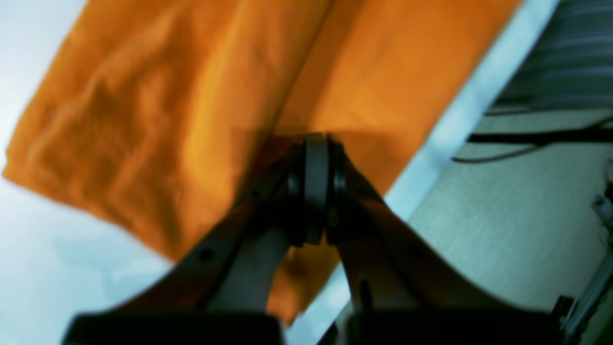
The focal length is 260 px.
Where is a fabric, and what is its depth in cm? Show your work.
Pixel: (186, 80)
Endpoints: (16, 130), (429, 130)
Span in the image = 429 - 16 = 413 px
Real span ≈ 20.0 cm
Depth = focal length × real span / span in the image = 260 × 20.0 / 413 = 12.6 cm
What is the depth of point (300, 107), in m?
0.132
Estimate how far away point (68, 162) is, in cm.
11.7
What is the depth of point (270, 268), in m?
0.096
